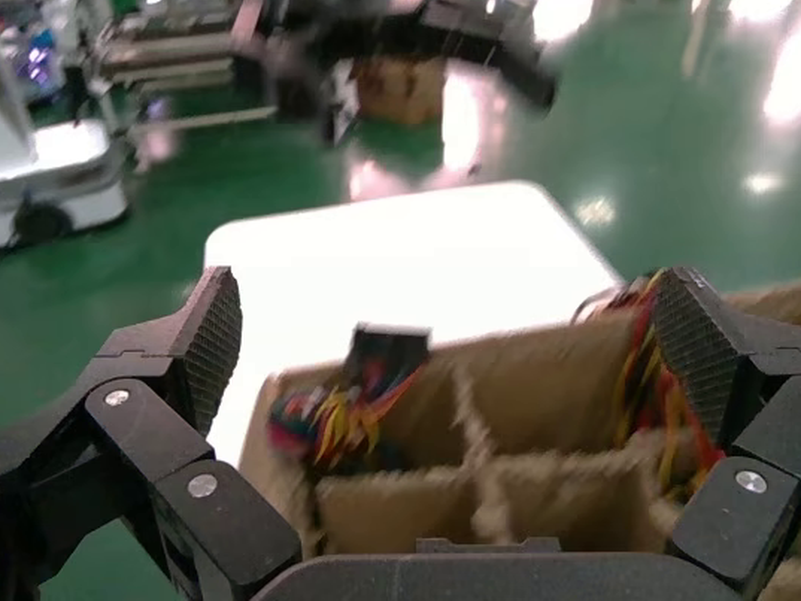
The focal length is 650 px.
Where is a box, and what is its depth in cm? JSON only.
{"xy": [400, 82], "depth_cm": 316.5}
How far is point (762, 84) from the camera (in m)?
3.519
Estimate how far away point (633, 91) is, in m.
3.515
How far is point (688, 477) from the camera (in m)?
0.372
